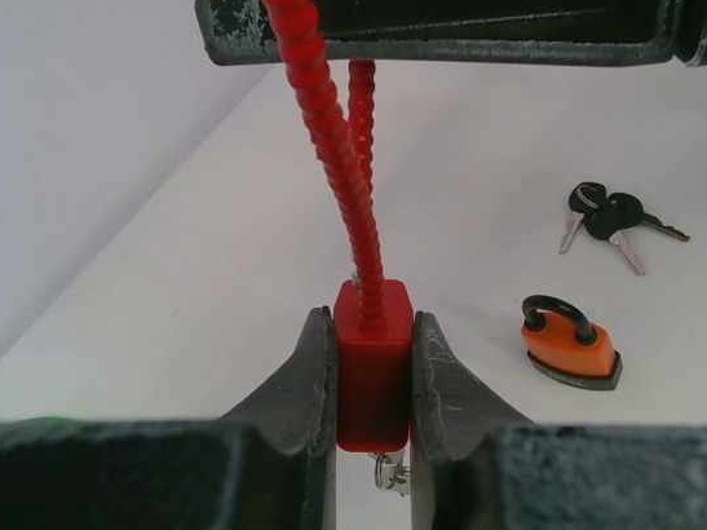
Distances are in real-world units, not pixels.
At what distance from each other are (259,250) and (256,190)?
8.0 centimetres

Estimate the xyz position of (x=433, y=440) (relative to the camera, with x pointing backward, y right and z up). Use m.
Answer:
(-0.068, 0.010, -0.022)

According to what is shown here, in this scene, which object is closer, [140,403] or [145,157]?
[140,403]

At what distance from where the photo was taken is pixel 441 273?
14.75 inches

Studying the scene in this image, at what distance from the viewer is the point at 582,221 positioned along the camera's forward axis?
0.343m

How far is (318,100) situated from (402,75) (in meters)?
0.484

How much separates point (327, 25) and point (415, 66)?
463 millimetres

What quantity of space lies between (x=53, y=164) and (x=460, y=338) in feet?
1.465

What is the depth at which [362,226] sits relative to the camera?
0.099 metres

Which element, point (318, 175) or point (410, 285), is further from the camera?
point (318, 175)

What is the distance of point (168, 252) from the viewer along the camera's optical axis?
0.542m

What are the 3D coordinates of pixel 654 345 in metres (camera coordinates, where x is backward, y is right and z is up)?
(-0.281, 0.158, -0.042)

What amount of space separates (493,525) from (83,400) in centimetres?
50.2

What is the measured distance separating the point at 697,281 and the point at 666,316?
27 millimetres

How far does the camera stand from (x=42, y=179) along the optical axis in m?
0.558

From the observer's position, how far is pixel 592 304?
310 mm

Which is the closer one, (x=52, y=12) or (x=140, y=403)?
(x=140, y=403)

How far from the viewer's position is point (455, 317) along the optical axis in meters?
0.350

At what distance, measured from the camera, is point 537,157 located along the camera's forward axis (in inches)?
15.48

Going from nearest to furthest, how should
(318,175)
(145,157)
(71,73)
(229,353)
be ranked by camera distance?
(229,353) → (318,175) → (71,73) → (145,157)

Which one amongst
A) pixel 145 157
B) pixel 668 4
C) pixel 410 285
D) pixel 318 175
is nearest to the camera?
pixel 668 4

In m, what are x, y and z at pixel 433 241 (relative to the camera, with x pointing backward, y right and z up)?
(-0.394, 0.058, 0.017)

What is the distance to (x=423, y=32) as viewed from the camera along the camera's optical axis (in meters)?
0.095
